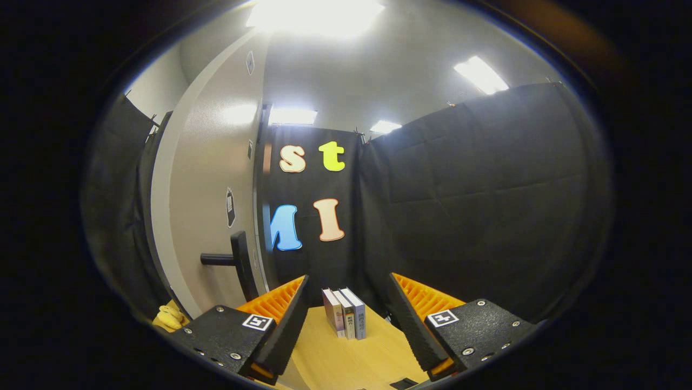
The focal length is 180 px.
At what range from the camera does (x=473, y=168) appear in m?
0.612

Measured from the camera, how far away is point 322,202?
1.008 m

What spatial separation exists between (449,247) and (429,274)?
186mm

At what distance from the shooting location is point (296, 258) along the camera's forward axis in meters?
0.924

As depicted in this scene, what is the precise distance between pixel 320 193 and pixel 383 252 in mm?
523

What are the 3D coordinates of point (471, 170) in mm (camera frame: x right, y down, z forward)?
(522, -153, 620)

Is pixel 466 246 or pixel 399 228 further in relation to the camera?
pixel 399 228

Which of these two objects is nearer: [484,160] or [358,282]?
[484,160]

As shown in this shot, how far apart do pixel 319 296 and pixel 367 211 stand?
67.6 cm

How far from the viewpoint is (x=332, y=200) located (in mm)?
1030

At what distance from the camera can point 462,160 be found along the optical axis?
0.653 meters

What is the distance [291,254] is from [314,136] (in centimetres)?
82.8

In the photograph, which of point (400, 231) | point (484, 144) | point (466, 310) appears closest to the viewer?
point (466, 310)

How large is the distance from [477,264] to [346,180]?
0.884 meters

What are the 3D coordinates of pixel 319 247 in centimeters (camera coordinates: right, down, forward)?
(-17.5, 30.0, 97.4)

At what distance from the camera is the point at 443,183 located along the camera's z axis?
72.5cm

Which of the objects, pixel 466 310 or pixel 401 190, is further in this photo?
pixel 401 190

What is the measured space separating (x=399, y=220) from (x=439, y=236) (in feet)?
0.785

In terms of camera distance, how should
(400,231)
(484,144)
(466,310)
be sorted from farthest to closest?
1. (400,231)
2. (484,144)
3. (466,310)

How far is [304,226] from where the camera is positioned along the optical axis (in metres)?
0.959

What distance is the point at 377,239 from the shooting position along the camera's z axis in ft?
3.133

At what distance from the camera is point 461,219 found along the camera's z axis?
2.138 feet

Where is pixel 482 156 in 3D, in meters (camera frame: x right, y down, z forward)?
(0.565, -0.221, 0.576)
